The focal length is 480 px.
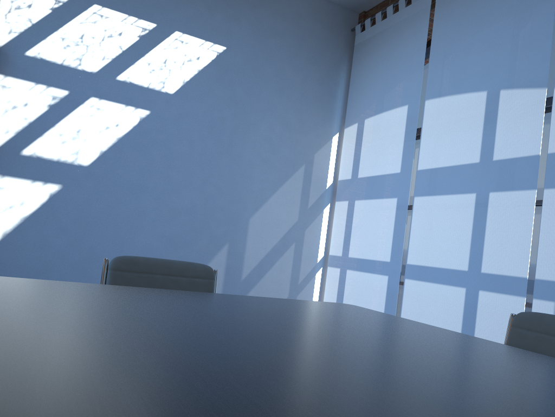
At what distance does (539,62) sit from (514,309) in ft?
5.87

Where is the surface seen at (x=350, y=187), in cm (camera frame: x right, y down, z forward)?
(82, -45, 535)

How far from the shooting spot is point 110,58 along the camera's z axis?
14.8 feet

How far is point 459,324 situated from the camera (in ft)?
12.4

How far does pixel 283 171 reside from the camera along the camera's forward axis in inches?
211

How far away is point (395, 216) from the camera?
462 cm

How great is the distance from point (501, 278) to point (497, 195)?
63cm

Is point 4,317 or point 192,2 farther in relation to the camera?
point 192,2

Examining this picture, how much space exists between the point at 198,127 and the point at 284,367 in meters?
4.28

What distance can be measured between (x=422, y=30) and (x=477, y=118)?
1.27 metres

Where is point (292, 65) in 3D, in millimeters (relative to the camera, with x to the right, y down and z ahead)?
(174, -1823, 5405)

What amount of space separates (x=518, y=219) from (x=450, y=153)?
0.91 metres

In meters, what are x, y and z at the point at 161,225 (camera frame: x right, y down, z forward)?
(-1.15, -0.02, 4.75)

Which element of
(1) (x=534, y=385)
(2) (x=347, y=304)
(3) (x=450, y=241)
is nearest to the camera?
(1) (x=534, y=385)

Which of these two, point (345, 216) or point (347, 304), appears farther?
point (345, 216)

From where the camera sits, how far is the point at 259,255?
5.25 m

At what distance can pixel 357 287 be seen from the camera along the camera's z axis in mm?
4998

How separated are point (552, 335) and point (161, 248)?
369 centimetres

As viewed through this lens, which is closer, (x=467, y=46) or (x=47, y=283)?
(x=47, y=283)

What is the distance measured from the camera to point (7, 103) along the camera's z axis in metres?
4.13

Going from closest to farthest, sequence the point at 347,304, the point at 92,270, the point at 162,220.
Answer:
the point at 347,304 < the point at 92,270 < the point at 162,220

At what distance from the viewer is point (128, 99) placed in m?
4.59

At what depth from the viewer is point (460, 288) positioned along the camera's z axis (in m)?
3.83
